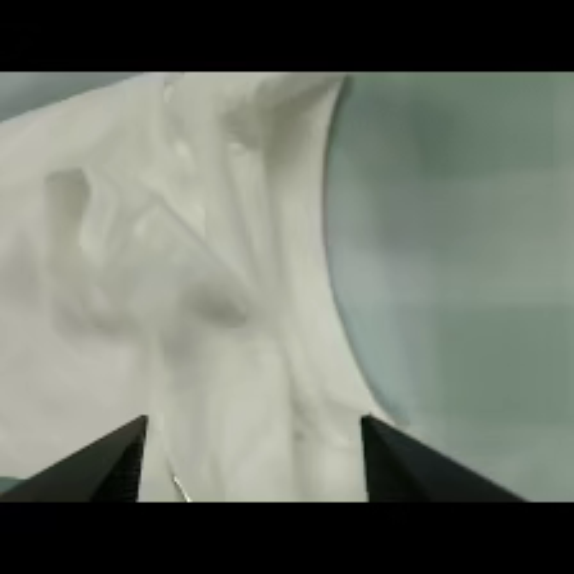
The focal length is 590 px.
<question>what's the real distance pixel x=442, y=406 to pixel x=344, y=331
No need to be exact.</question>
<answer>around 0.04 m</answer>
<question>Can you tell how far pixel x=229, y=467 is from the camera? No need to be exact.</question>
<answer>around 0.27 m</answer>
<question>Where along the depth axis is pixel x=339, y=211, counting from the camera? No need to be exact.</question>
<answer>around 0.21 m</answer>
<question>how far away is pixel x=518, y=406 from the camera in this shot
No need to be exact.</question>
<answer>around 0.20 m</answer>
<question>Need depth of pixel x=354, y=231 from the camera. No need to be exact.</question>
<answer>around 0.21 m</answer>
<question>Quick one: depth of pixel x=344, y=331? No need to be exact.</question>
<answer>around 0.22 m</answer>
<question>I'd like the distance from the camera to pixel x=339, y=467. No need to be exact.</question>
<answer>around 0.24 m</answer>
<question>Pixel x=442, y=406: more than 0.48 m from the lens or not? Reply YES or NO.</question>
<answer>NO</answer>
